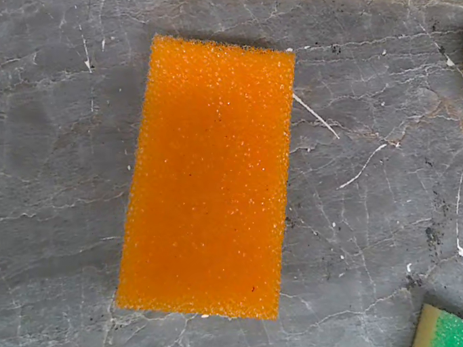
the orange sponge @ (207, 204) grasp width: 2.6 inches
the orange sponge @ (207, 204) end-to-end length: 4.4 inches
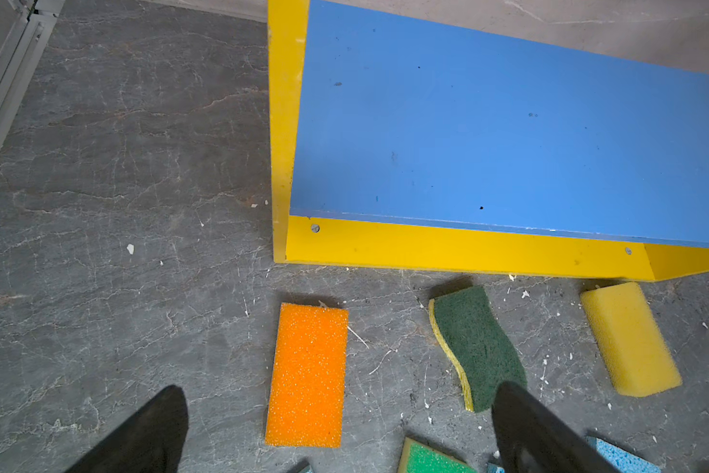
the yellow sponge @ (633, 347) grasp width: 2.8 inches
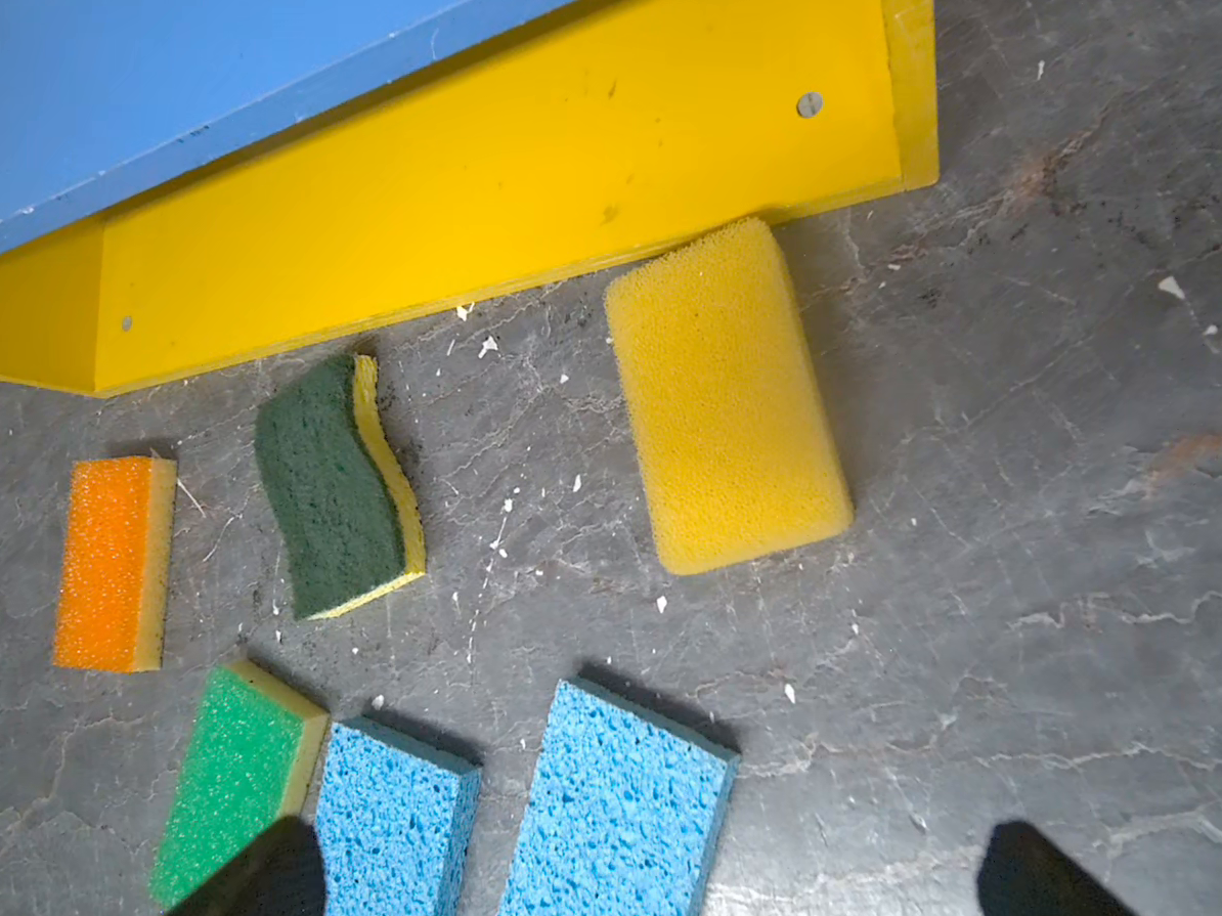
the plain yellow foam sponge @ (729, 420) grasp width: 2.8 inches
